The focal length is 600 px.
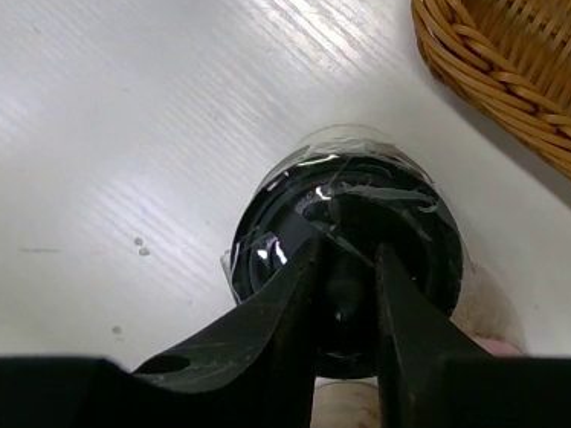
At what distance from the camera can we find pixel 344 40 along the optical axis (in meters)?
0.249

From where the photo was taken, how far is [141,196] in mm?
272

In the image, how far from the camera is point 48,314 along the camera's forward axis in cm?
28.7

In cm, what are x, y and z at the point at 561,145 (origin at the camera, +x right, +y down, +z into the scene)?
(9.2, -2.3, 18.9)

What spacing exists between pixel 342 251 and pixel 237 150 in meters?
0.127

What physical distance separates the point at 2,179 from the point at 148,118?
0.229 ft

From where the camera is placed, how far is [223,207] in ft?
0.882

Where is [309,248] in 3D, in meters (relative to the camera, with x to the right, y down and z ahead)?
(0.006, 0.008, 0.141)

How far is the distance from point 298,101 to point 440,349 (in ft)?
0.613

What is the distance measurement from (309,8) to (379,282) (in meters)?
0.164

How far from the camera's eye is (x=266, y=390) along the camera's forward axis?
0.073 metres

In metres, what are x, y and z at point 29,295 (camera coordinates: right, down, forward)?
(-0.112, 0.036, 0.287)

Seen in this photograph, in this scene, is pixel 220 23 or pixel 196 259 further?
pixel 196 259

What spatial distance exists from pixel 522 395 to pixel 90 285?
0.270 metres

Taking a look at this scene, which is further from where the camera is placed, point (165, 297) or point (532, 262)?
point (165, 297)

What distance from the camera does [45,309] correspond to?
0.287 meters

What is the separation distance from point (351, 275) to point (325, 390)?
0.151 metres

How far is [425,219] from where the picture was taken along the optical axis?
15.1cm

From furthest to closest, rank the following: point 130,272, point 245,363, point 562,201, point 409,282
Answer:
1. point 130,272
2. point 562,201
3. point 409,282
4. point 245,363

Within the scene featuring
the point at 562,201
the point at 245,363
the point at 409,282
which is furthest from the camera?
the point at 562,201

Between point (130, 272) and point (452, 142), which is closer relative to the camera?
point (452, 142)

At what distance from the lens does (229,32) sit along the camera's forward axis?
0.253m

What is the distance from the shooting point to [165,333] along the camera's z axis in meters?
0.284
